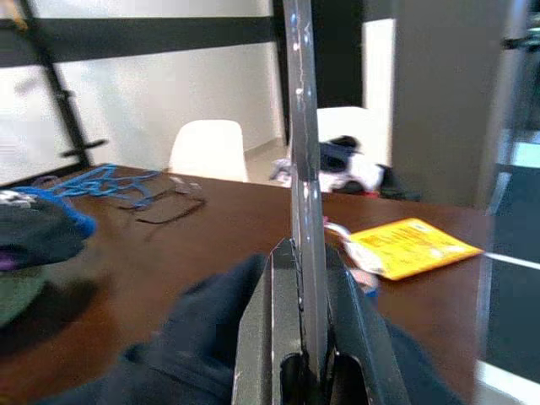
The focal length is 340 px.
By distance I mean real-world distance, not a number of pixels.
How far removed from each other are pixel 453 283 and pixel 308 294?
1.211 feet

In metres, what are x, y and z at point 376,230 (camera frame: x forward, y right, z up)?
(0.477, 0.149, -0.044)

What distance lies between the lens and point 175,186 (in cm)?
79.0

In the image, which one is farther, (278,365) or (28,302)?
(28,302)

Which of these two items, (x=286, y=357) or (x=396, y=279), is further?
(x=396, y=279)

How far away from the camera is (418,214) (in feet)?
1.70

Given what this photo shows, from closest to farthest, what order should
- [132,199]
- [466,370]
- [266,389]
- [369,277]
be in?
1. [266,389]
2. [466,370]
3. [369,277]
4. [132,199]

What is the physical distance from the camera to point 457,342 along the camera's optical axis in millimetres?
310

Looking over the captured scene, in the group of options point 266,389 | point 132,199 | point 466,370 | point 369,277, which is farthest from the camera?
point 132,199

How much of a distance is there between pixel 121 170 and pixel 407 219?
804mm

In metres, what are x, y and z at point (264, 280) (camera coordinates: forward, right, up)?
(0.084, -0.001, -0.020)

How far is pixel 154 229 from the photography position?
0.60m

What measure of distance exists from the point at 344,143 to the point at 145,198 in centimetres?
69.0

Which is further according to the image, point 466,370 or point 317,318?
point 466,370

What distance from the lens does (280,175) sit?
1.15m

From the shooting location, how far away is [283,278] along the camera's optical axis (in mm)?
82

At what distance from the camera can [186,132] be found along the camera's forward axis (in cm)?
110.9

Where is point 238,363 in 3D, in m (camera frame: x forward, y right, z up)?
(0.066, -0.006, -0.032)

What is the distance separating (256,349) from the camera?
68mm

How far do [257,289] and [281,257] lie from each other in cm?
1.1

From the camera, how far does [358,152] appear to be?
116.4 cm
